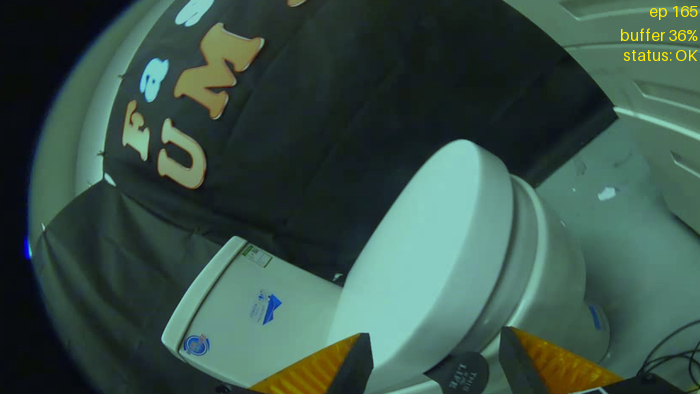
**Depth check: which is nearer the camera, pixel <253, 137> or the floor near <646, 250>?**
the floor near <646, 250>

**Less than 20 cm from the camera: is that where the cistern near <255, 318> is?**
no

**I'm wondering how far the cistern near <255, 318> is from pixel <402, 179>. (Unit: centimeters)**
84.2 cm

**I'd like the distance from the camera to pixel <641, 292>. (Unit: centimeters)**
29.8 cm

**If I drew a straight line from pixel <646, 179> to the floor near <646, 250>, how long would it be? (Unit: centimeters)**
28.7 cm

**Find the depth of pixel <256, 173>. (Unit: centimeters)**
124.0 cm

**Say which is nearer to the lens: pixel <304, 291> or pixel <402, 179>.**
pixel <304, 291>

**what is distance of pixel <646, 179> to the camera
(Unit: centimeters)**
43.4 cm

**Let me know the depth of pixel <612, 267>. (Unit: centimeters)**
41.8 cm

